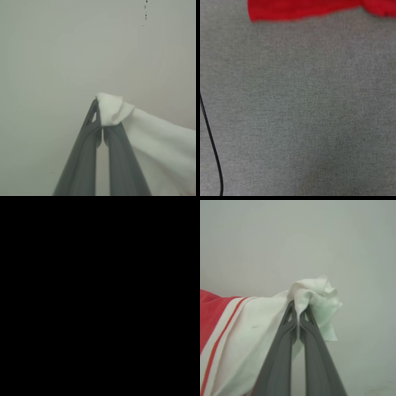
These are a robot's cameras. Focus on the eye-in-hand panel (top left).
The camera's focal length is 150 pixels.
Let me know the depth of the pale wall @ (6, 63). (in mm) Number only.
300

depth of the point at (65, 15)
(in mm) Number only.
321

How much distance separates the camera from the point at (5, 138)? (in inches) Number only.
13.2

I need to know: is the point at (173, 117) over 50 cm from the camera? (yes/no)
No

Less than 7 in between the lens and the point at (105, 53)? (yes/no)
No

